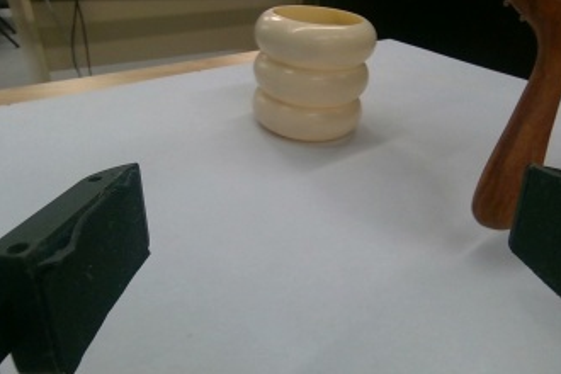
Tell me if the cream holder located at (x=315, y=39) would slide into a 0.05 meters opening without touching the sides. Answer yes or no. No.
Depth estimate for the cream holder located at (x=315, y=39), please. 0.281 meters.
